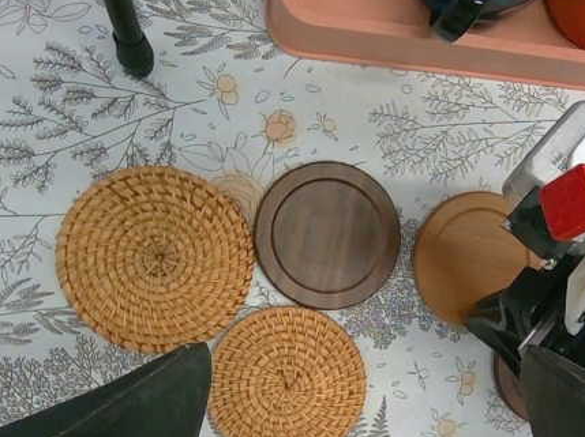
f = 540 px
> Is the gripper currently to the right of the dark brown coaster at column 325, row 221, so that it must move left? Reply YES or NO.
YES
> From the jaws, how far left or right is the woven coaster at column 156, row 260 in m?
0.122 left
> how much further forward from the gripper tips to the pink tray at column 349, row 10
Give it in m. Leave out the unit.
0.245
> lateral offset of the pink tray at column 349, row 10 from the gripper fingers in m?
0.013 left
